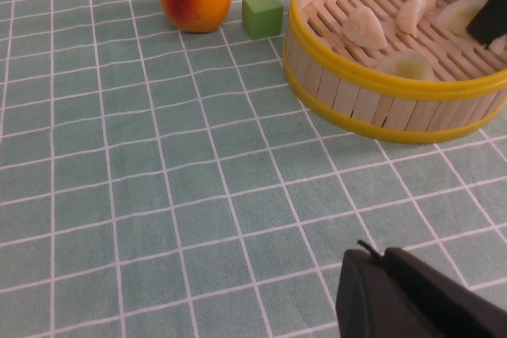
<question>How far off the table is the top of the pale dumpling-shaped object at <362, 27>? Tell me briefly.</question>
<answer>Its top is 48 millimetres up.</answer>
